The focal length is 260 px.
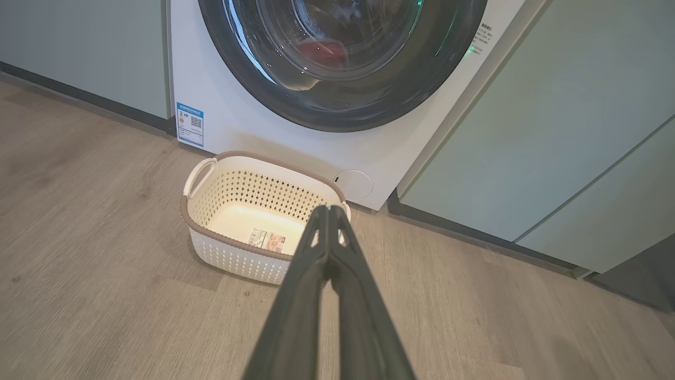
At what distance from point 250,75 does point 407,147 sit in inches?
15.35

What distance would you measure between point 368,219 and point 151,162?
62.8cm

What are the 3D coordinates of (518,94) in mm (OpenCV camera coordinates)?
(377, -182, 525)

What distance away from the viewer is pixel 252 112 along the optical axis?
62.7cm

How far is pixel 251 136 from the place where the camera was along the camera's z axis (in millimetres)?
675

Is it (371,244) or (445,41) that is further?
(371,244)

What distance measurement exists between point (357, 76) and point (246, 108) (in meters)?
0.278

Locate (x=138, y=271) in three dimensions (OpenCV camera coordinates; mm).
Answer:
(-376, 170, 487)

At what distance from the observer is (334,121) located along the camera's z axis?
567mm

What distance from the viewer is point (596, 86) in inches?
19.54

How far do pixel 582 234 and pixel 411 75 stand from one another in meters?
0.776

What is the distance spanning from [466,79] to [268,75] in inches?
15.83

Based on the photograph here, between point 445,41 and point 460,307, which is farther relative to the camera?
point 460,307

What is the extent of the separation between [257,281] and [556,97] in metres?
0.729

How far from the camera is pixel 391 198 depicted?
2.770 ft

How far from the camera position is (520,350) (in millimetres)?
650

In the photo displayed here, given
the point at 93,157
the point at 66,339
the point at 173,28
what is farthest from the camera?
the point at 93,157

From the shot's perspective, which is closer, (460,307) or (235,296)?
(235,296)

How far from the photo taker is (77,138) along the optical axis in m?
0.672

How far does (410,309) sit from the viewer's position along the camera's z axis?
24.57 inches

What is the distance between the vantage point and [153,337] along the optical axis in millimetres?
422

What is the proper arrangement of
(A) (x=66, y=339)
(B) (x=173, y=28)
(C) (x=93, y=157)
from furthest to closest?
(C) (x=93, y=157) > (B) (x=173, y=28) > (A) (x=66, y=339)

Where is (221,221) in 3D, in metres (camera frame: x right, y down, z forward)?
(-0.273, 0.094, 0.619)
